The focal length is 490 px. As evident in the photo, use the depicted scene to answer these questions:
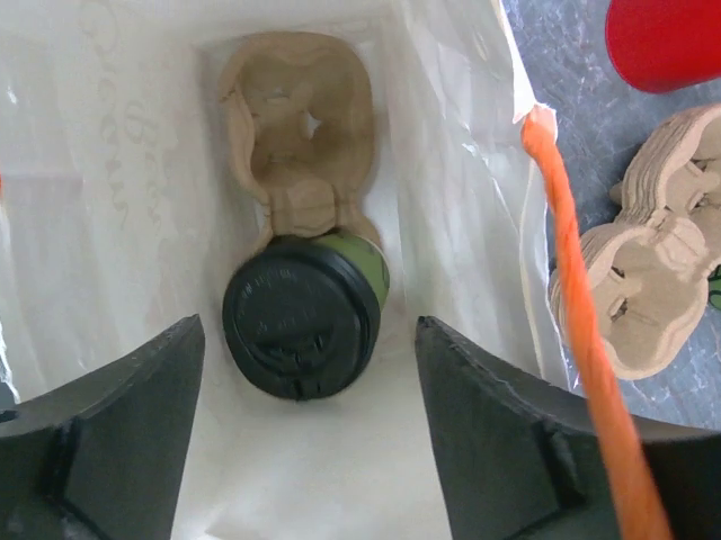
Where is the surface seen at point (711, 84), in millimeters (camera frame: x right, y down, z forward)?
(306, -162, 456)

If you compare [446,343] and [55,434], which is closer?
[55,434]

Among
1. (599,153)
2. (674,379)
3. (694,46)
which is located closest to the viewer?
(694,46)

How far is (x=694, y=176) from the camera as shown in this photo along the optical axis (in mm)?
424

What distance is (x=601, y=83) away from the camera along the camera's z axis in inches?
16.95

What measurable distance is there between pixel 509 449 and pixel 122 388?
6.7cm

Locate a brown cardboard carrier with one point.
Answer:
[299, 125]

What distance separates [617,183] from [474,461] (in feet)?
1.321

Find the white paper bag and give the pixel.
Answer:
(121, 169)

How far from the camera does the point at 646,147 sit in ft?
1.301

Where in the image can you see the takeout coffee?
(301, 316)

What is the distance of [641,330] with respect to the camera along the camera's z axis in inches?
16.00

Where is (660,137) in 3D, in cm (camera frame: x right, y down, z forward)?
(22.6, -10.0, 39.0)

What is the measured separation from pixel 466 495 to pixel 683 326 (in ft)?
1.212

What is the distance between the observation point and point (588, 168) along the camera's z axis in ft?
1.436

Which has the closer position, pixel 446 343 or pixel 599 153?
pixel 446 343

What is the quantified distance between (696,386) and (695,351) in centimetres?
3.6

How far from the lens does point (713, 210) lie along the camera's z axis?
41.7cm

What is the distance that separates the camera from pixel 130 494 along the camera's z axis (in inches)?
3.24

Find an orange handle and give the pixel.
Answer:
(572, 293)

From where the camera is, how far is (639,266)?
1.315 ft
